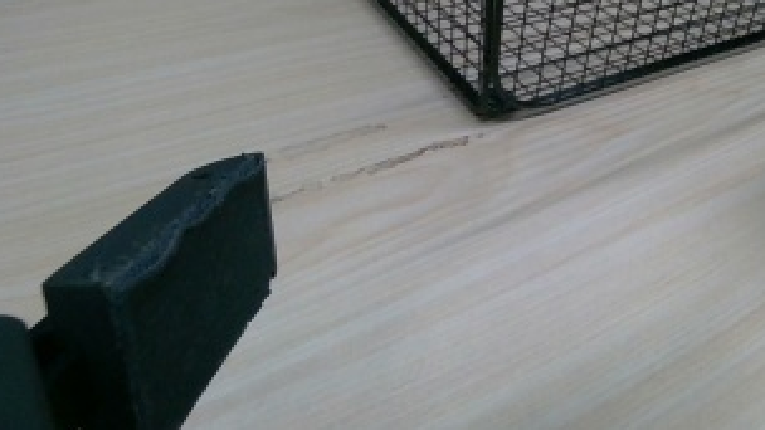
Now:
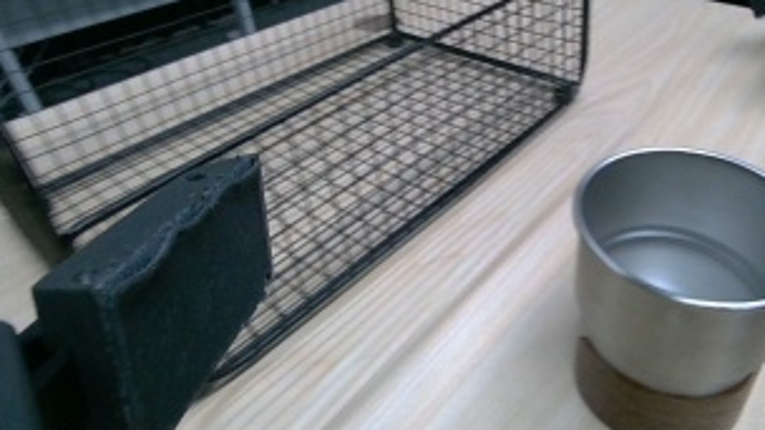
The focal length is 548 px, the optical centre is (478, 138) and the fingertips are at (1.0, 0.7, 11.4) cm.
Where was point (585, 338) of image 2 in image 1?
out of view
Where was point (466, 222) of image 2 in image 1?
[747, 71]
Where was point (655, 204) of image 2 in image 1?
out of view
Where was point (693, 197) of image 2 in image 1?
out of view
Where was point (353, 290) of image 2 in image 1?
[637, 88]
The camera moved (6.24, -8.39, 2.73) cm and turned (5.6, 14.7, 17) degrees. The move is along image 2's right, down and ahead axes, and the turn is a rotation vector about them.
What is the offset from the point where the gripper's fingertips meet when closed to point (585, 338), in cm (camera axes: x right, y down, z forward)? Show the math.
In image 1: out of view, so can't triangulate
Depth ~ 20.1 cm
Right of the camera = (x - centre x) * depth / focal length = (585 - 478) * 20.1 / 548 = 3.9 cm
Down from the camera = (y - centre y) * depth / focal length = (338 - 138) * 20.1 / 548 = 7.3 cm
Offset = (right, down, depth) - fingertips = (3.9, 7.3, 20.1) - (1.0, 0.7, 11.4) = (2.9, 6.6, 8.7) cm
Would closing now pinch that exact spot? no
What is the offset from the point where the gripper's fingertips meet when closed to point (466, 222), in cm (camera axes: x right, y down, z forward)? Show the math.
In image 1: (747, 71)
Lens distortion: small
Corrected for the turn = (747, 71) rotated by (-5.6, -14.7, -17) degrees = (568, 78)
Shift in y = 78 - 222 = -144 px
Pixels from centre = 78 - 138 = -60 px
Depth = (focal length * move down - pixels from centre * move ahead) / shift = (548 * (-8.39) - (-60) * 2.73) / (-144) = (-4597.72 - (-163.8)) / (-144) = -4433.92 / (-144) = 30.8 cm
Right of the camera = (x - centre x) * depth / focal length = (466 - 478) * 30.8 / 548 = -0.7 cm
Down from the camera = (y - centre y) * depth / focal length = (222 - 138) * 30.8 / 548 = 4.7 cm
Offset = (right, down, depth) - fingertips = (-0.7, 4.7, 30.8) - (1.0, 0.7, 11.4) = (-1.7, 4.0, 19.4) cm
Would closing now pinch that exact spot? no
